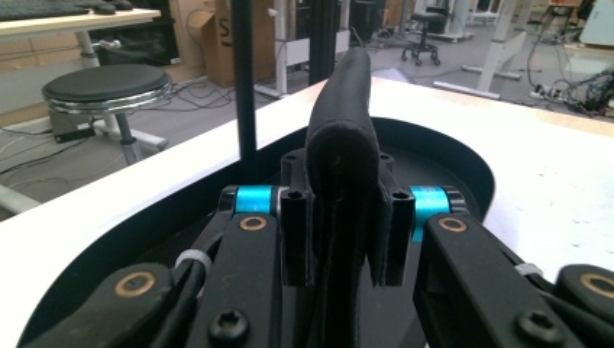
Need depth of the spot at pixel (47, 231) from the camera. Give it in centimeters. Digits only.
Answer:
21
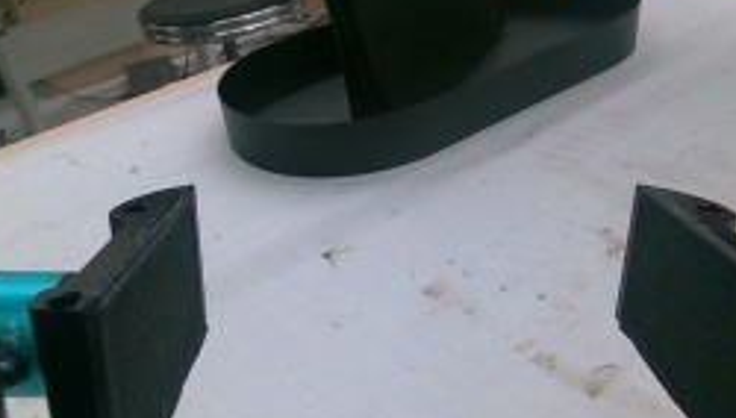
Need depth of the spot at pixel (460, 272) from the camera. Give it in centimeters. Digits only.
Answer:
25
